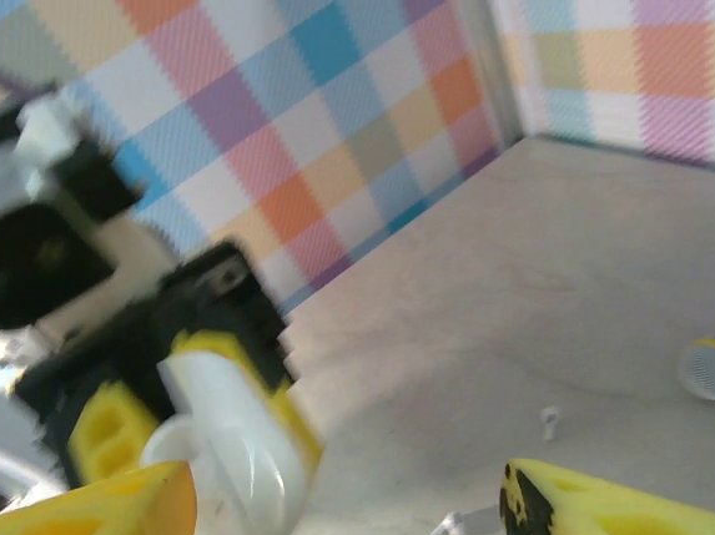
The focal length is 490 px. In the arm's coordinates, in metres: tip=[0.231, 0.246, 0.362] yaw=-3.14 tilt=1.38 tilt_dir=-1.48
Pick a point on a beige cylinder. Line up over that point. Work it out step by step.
Beige cylinder: pixel (713, 368)
Going straight down, the gripper lands: below the image
Gap right in the image ≈ 0.186 m
Gap up in the image ≈ 0.221 m
Image right, in the arm's axes = (cos(yaw), sin(yaw)) = (cos(-3.14), sin(-3.14)) = (-1.000, -0.002)
Image up, in the arm's axes = (-sin(yaw), cos(yaw)) = (0.002, -1.000)
Move = gap right · image right + gap up · image up = 0.186 · (-1.000, -0.002) + 0.221 · (0.002, -1.000) = (-0.186, -0.221) m
Goal = tip + move = (0.231, 0.246) + (-0.186, -0.221) = (0.045, 0.025) m
Distance to move = √((-0.186)² + (-0.221)²) = 0.289 m
Already lined up (within 0.02 m)? 0.289 ≥ 0.02, so no
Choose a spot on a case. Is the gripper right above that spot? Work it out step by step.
Case: pixel (238, 455)
Going straight down, the gripper lands: below the image
Gap right in the image ≈ -0.031 m
Gap up in the image ≈ 0.018 m
Image right, in the arm's axes = (cos(yaw), sin(yaw)) = (cos(-3.14), sin(-3.14)) = (-1.000, -0.002)
Image up, in the arm's axes = (-sin(yaw), cos(yaw)) = (0.002, -1.000)
Move = gap right · image right + gap up · image up = -0.031 · (-1.000, -0.002) + 0.018 · (0.002, -1.000) = (0.031, -0.018) m
Goal = tip + move = (0.231, 0.246) + (0.031, -0.018) = (0.262, 0.228) m
Distance to move = √(0.031² + (-0.018)²) = 0.036 m
Lined up (within 0.02 m)? 0.036 ≥ 0.02, so no
